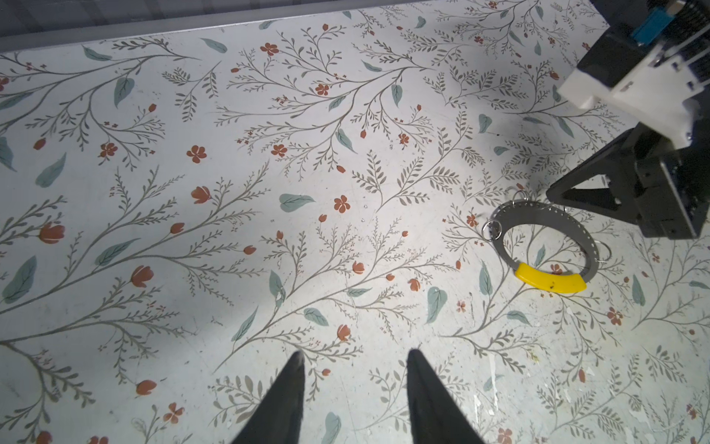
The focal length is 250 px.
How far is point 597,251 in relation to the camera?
287 mm

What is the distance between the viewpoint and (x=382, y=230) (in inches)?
9.71

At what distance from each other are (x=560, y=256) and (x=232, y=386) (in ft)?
1.13

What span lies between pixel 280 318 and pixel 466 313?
0.560ft

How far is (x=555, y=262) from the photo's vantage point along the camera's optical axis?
0.904 feet

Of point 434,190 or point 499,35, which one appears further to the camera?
point 499,35

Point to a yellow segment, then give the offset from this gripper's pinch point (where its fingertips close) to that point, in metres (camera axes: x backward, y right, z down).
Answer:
(550, 278), offset (-0.167, 0.205, 0.004)

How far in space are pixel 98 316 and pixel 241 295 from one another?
0.10 meters

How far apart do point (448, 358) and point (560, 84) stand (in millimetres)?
411

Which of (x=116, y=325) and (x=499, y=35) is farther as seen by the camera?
(x=499, y=35)

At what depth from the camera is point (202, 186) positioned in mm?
226

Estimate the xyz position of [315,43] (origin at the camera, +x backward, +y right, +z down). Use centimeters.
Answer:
(-30.4, -4.9, -20.5)

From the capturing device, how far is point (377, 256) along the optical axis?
0.24 metres

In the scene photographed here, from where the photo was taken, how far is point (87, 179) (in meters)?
0.21

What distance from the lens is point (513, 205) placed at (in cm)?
28.8

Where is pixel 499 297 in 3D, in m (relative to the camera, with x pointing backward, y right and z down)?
(-0.250, 0.144, 0.070)

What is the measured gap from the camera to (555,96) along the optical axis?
14.33 inches
